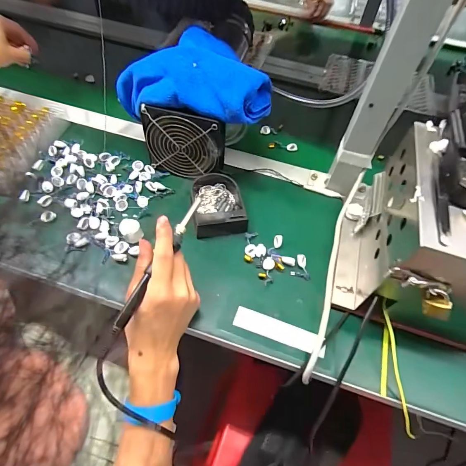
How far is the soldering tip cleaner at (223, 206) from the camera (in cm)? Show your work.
Opposite edges: (220, 173), (220, 236)
Real size ≈ 9.6 cm
Size in pixels = 236 - 173 = 63 px
Focal length ≈ 320 px
Depth = focal length × real size / size in pixels = 320 × 9.6 / 63 = 48.8 cm
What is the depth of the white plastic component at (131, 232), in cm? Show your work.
Opposite edges: (131, 218), (131, 243)
Real size ≈ 3.6 cm
Size in pixels = 243 - 218 = 25 px
Depth = focal length × real size / size in pixels = 320 × 3.6 / 25 = 46.1 cm
